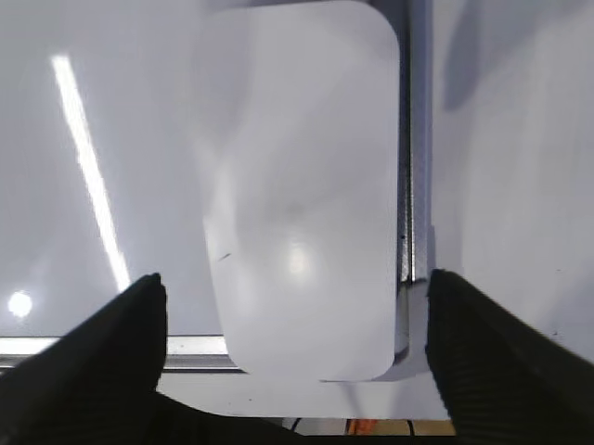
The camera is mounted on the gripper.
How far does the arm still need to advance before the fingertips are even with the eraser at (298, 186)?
roughly 2.5 centimetres

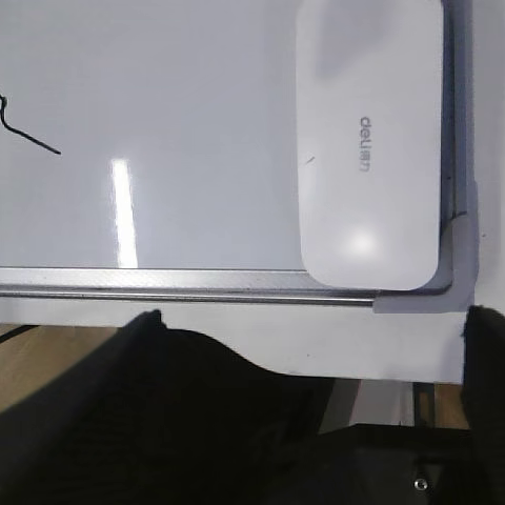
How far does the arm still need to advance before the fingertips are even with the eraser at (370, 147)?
roughly 11.0 centimetres

